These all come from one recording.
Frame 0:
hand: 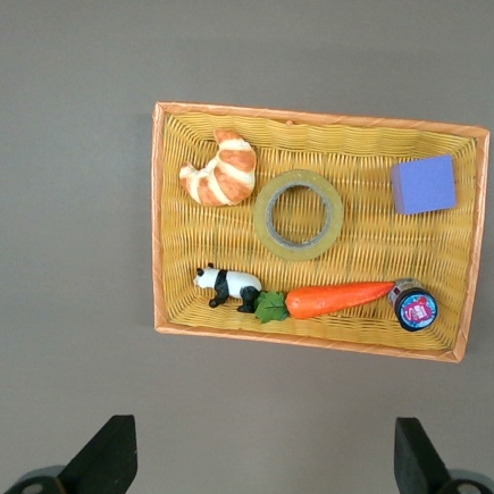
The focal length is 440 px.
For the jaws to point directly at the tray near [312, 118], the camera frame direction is up.
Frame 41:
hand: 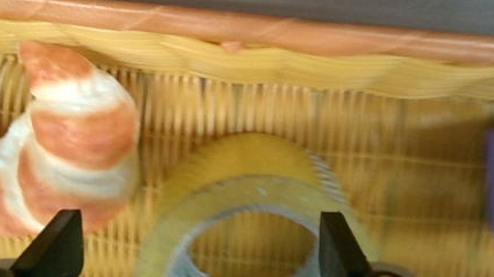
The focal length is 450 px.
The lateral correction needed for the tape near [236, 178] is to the right.
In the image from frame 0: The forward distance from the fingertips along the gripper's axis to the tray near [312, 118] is 15 inches.
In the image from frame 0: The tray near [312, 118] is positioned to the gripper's right.
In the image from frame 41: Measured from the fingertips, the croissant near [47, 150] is 3 inches away.
